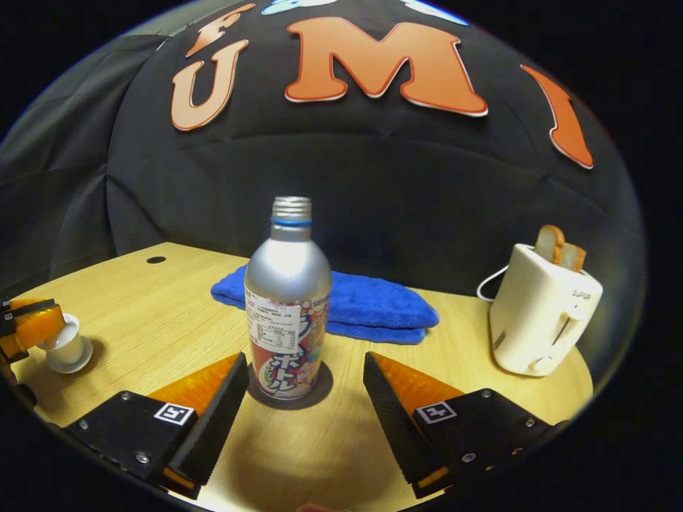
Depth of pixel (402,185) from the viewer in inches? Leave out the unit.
15.2

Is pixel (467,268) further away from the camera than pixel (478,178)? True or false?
true

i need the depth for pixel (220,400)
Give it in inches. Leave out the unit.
3.0

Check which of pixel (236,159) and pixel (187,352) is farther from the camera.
pixel (236,159)

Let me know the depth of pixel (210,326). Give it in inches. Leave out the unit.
10.8

